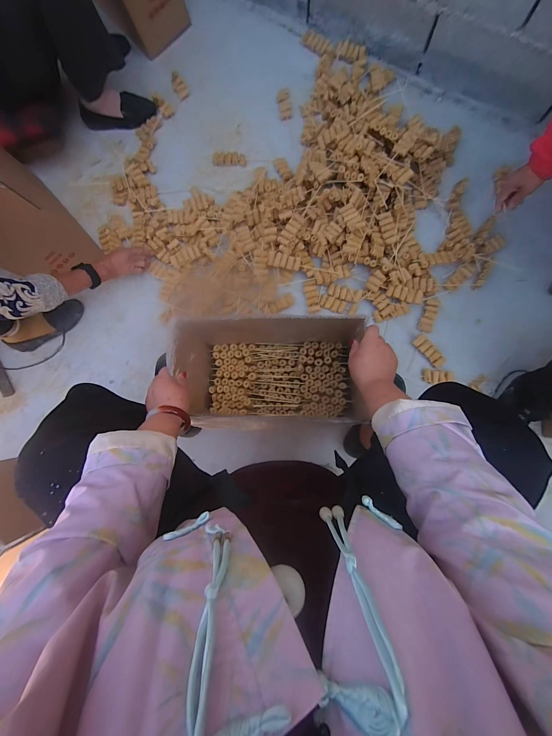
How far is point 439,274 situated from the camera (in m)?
0.809

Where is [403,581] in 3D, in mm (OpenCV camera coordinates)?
(91, 153, 202)

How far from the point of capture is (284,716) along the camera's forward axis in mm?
142

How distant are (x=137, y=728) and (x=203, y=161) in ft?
3.803

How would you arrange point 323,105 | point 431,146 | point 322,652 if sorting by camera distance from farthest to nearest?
1. point 323,105
2. point 431,146
3. point 322,652

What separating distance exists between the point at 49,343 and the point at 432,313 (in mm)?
1170

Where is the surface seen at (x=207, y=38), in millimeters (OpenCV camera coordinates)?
(-241, -1157, 992)

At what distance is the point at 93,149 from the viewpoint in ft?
3.120

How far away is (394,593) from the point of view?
0.192m

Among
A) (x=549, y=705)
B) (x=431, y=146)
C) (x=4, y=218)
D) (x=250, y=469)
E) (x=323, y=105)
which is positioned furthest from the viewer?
(x=323, y=105)

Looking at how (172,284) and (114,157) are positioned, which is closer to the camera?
(172,284)

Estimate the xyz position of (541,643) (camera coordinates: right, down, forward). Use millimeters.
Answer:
(164, 170, 174)

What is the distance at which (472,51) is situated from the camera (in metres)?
0.785

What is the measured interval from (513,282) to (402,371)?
0.405 m

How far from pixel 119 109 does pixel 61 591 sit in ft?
4.219

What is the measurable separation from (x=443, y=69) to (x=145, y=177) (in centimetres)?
96.9

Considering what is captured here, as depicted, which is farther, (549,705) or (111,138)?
(111,138)

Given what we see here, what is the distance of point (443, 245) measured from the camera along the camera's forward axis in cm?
82.6

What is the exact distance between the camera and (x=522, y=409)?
687 millimetres

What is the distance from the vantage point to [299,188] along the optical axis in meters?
0.807

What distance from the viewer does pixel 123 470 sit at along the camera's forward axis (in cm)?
34.7

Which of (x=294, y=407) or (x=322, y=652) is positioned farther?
(x=294, y=407)

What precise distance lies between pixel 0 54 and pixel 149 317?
0.673 metres
